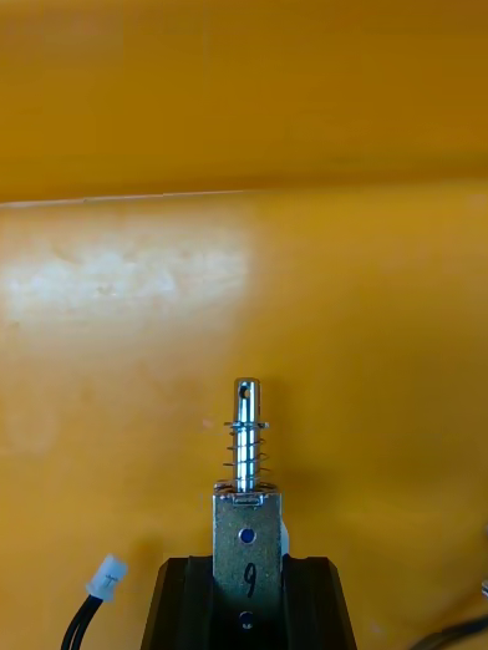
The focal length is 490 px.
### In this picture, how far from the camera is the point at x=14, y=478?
around 12.4 cm

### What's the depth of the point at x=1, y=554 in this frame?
around 12.4 cm

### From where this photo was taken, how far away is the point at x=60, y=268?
around 12.5 cm

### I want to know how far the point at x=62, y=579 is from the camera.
around 12.3 cm

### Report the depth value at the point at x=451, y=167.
around 11.2 cm

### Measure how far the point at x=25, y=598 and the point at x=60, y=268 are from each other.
around 8.5 cm

